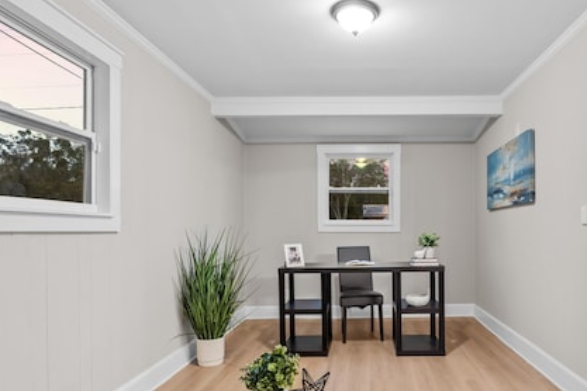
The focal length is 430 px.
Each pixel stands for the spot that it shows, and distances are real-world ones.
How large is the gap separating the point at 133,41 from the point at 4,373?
6.95ft

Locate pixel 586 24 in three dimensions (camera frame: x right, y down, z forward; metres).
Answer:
(1.81, -1.06, 2.51)

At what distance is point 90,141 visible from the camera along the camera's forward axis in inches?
108

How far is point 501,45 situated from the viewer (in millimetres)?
3012

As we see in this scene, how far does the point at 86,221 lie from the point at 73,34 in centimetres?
99

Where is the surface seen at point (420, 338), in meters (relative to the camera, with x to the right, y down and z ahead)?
(1.27, 1.43, 4.11)

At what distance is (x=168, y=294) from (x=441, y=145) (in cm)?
370

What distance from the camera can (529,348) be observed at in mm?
3242

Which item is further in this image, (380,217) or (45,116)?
(380,217)

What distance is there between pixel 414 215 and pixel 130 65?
3.63 meters

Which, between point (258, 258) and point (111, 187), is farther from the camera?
point (258, 258)

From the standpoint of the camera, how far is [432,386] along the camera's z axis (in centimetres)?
286

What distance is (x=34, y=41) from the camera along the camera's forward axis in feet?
7.94

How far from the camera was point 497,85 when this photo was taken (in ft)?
12.6

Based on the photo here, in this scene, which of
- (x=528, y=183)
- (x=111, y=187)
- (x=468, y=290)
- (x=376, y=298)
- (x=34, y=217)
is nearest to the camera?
(x=34, y=217)

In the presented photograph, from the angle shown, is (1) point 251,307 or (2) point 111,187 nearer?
(2) point 111,187

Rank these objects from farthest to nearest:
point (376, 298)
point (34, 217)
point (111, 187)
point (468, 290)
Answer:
point (468, 290), point (376, 298), point (111, 187), point (34, 217)

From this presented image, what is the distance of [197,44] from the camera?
3.28 metres

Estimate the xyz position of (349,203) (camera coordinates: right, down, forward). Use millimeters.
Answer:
(747, 106, 5567)

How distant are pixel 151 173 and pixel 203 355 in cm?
151

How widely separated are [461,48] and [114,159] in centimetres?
246

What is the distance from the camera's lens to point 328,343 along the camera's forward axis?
13.1 ft

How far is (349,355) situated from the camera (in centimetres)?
375
